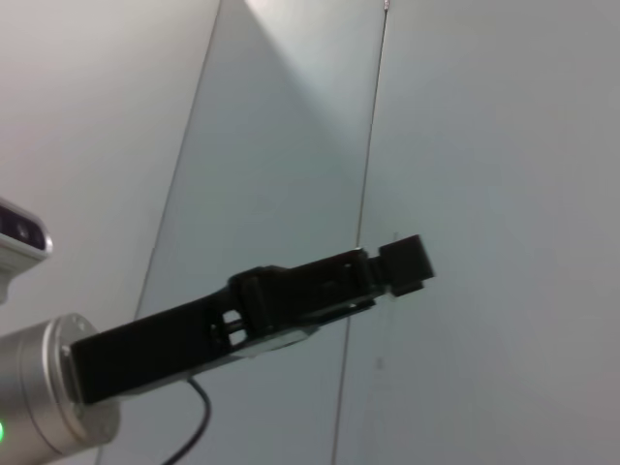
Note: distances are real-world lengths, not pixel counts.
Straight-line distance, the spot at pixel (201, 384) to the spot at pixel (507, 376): 38.6 cm.
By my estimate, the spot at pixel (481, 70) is 68.1 cm from the camera.
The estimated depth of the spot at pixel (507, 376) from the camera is 51.6 cm.
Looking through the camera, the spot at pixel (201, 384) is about 73.7 cm away.
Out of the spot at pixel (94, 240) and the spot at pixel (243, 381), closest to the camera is the spot at pixel (243, 381).
